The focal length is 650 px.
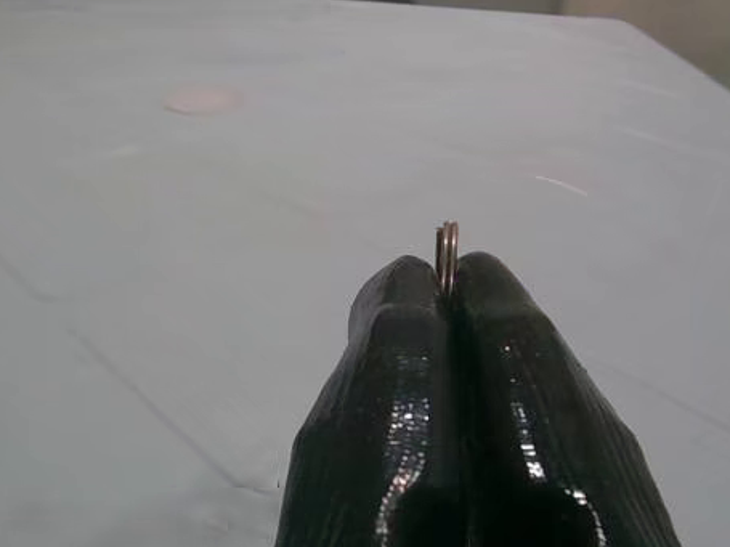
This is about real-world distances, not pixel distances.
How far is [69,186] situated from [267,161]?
0.312 ft

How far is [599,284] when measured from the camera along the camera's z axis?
0.249 meters

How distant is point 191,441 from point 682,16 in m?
1.022

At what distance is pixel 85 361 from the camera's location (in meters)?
0.201

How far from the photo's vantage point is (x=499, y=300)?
3.15 inches

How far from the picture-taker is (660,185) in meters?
0.334

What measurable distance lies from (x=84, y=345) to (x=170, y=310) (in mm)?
29

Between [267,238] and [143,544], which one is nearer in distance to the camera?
[143,544]

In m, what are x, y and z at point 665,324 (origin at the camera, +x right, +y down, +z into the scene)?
(0.106, 0.018, 0.228)

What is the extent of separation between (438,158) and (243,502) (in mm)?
234

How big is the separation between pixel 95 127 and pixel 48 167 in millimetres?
57

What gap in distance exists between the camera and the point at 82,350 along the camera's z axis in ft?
0.672

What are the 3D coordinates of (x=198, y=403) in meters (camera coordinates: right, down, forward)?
(-0.048, 0.037, 0.187)

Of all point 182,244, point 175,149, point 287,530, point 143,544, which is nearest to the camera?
point 287,530

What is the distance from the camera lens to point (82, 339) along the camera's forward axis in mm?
210

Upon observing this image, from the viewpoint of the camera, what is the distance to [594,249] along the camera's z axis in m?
0.273

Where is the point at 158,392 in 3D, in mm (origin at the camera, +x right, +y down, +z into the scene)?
(-60, 34, 191)

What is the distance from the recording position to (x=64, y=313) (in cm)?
22.2

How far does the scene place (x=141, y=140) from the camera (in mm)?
356

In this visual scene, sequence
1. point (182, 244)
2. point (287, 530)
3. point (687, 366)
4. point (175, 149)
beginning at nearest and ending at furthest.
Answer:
point (287, 530), point (687, 366), point (182, 244), point (175, 149)

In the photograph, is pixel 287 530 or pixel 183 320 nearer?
pixel 287 530

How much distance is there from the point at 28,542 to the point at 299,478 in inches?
4.69

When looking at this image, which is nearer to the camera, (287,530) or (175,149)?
(287,530)
